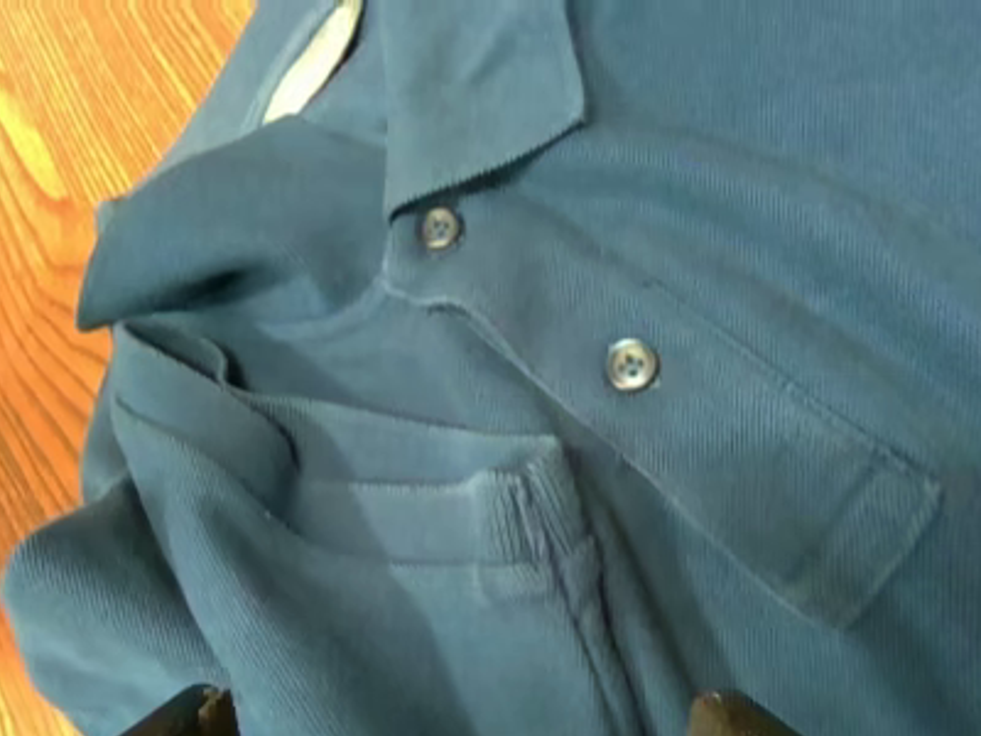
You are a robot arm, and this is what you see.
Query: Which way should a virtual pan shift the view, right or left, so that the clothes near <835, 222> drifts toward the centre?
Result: right
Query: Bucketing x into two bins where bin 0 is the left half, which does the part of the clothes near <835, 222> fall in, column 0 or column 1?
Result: column 1
